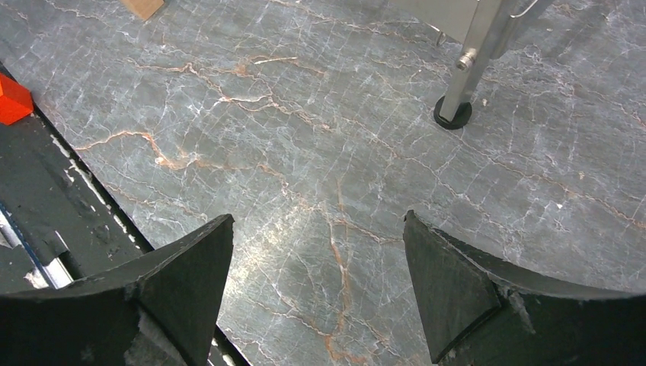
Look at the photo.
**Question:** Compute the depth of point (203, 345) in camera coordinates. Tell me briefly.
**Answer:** Looks like 4.4 inches.

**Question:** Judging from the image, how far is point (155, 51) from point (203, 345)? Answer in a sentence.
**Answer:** The distance is about 10.1 inches.

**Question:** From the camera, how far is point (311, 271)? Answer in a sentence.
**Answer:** Point (311, 271) sits about 8.0 inches away.

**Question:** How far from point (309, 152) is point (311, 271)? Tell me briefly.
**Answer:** About 3.1 inches apart.

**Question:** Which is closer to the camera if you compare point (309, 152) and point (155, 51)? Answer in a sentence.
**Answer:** Pretty sure it's point (309, 152).

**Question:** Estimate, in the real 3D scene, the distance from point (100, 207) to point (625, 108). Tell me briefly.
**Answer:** Approximately 14.2 inches.

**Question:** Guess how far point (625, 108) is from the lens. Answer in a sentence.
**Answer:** Its depth is about 8.1 inches.

